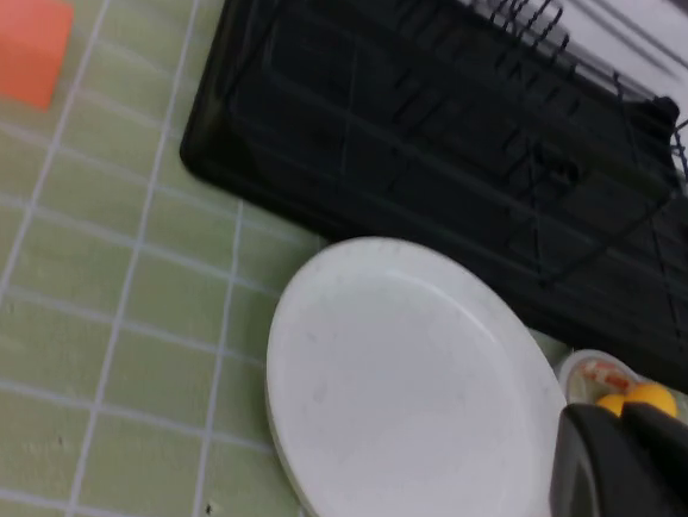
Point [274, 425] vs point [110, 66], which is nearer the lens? point [274, 425]
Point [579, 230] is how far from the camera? approx. 21 inches
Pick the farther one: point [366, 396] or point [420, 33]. point [420, 33]
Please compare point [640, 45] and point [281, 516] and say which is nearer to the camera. point [281, 516]
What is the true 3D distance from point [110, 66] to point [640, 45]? approx. 18 inches
